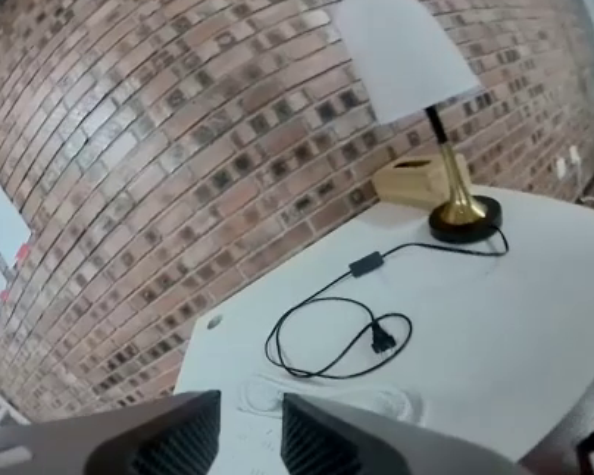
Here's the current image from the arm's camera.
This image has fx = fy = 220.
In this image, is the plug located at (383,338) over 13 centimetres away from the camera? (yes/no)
Yes

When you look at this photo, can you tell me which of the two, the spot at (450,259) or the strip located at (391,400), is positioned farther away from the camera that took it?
The spot at (450,259) is more distant.

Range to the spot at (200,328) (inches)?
About 21.8 inches from the camera.

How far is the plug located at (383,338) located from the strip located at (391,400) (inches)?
Approximately 3.1 inches.

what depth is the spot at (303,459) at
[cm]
It's 6.9 centimetres away.

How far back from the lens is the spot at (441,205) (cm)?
Looks like 40.6 centimetres.

